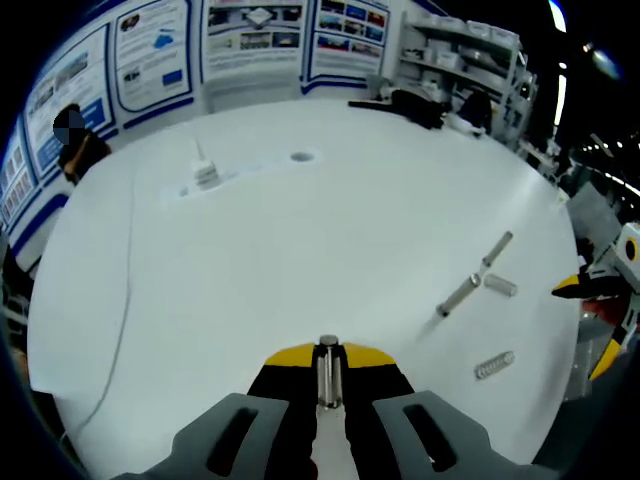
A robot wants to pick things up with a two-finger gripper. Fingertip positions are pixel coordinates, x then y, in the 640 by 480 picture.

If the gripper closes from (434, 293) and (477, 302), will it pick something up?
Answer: Yes

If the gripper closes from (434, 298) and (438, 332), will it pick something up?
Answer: No

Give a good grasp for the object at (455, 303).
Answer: [[453, 283], [462, 313]]

